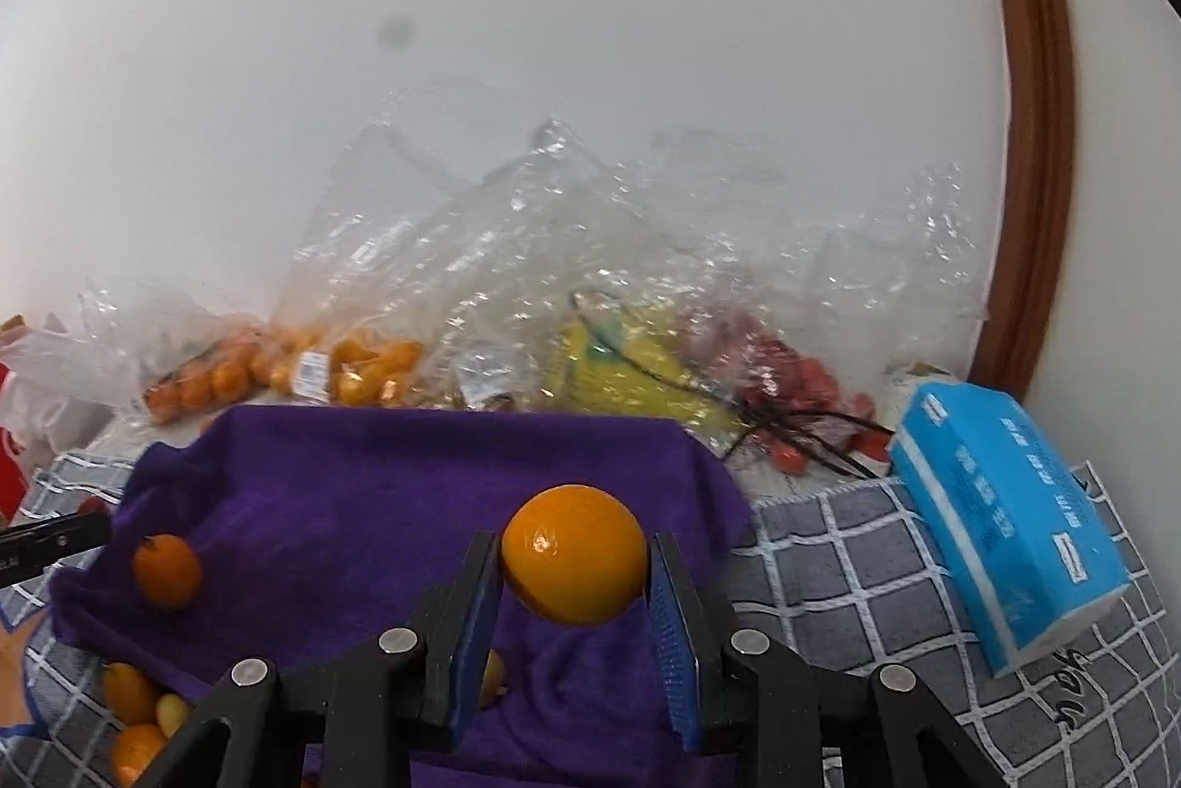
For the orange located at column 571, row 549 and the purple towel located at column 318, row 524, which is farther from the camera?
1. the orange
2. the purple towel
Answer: 2.
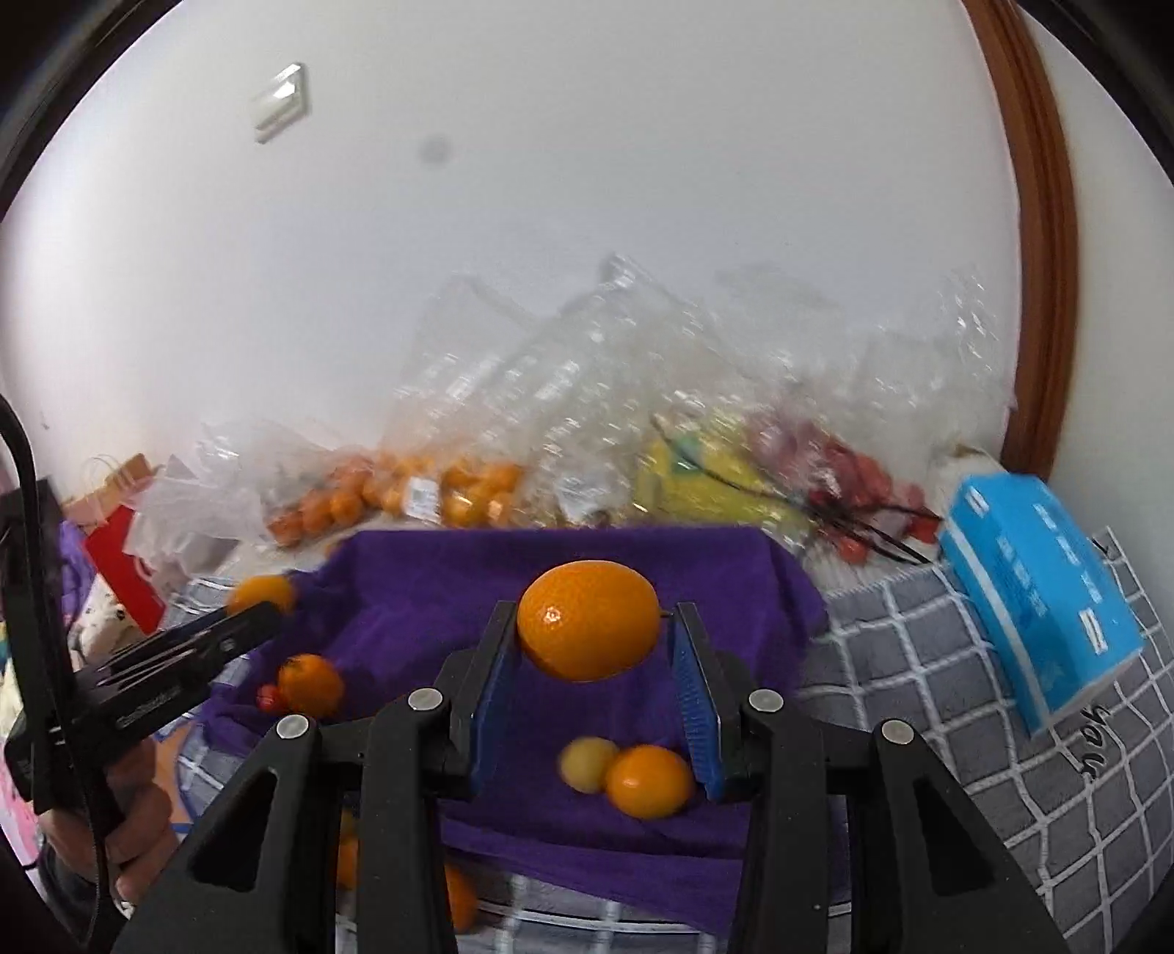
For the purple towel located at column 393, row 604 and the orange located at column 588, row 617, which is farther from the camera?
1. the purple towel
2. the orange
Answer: 1.
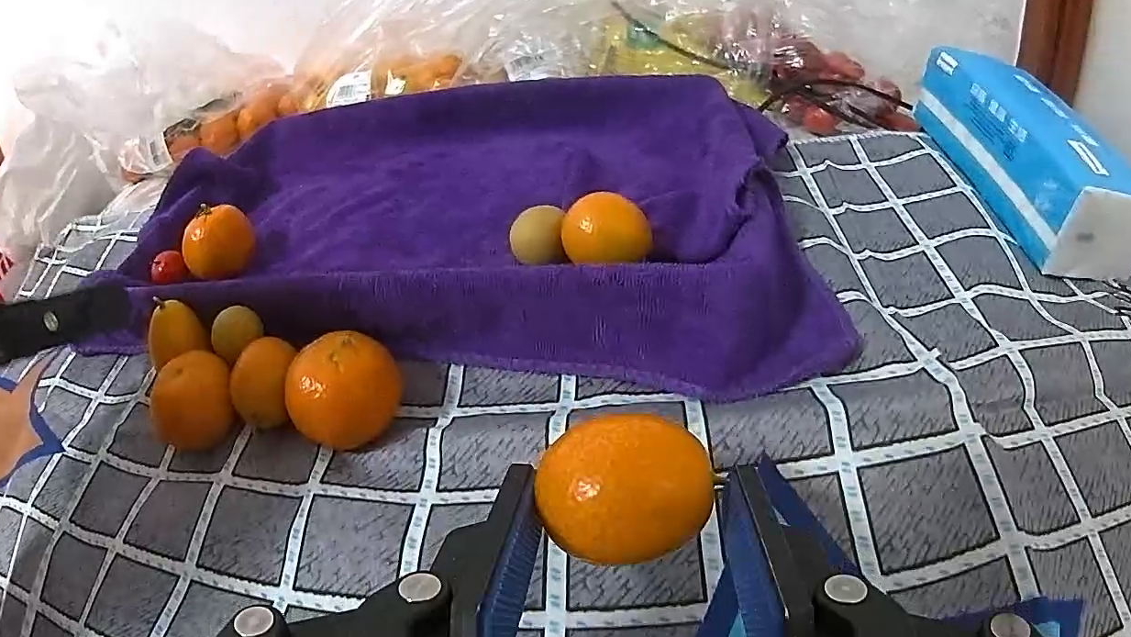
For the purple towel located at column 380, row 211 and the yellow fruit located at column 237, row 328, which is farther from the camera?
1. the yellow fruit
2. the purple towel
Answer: 2.
